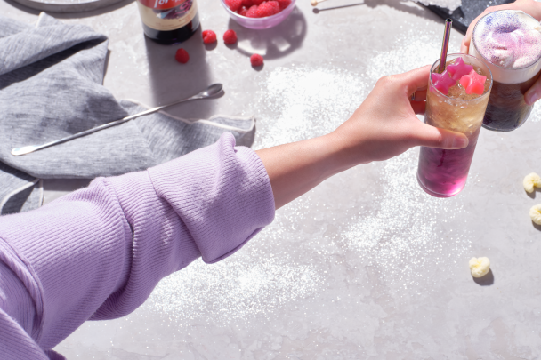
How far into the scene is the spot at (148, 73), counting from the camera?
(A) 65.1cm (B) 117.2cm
B
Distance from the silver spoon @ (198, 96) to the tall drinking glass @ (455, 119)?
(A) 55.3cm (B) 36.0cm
B
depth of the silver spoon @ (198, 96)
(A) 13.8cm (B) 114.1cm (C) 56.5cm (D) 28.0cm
B
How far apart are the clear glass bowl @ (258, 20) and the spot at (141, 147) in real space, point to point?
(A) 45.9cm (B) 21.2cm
B
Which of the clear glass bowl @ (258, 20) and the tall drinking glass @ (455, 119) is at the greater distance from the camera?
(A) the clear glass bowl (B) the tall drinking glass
A
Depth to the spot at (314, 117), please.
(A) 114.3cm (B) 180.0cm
A
